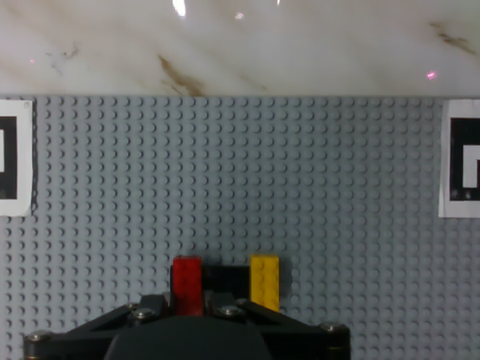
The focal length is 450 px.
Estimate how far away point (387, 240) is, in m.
0.275
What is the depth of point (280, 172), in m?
0.275
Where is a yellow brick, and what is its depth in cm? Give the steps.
Pixel: (265, 282)
Endpoints: (250, 283), (279, 283)
Size in the image = 279 - 250 = 29 px
Actual size ~ 1.7 cm
Depth = focal length * actual size / size in the image = 450 * 1.7 / 29 = 26.4 cm
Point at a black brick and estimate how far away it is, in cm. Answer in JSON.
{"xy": [223, 275], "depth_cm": 27.1}
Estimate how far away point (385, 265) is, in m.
0.275
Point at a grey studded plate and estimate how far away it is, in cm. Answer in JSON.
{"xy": [171, 171], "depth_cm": 27.6}
